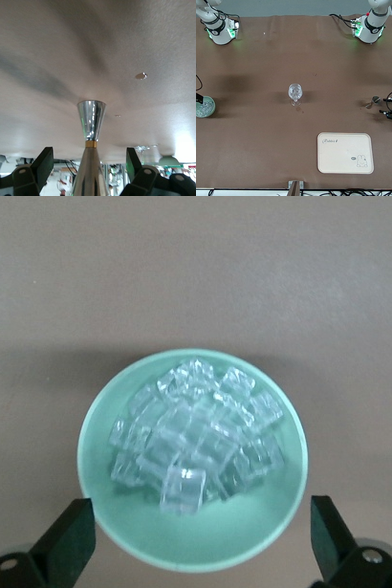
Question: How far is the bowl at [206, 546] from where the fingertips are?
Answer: About 8.6 cm

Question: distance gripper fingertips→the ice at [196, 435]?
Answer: About 7.6 cm

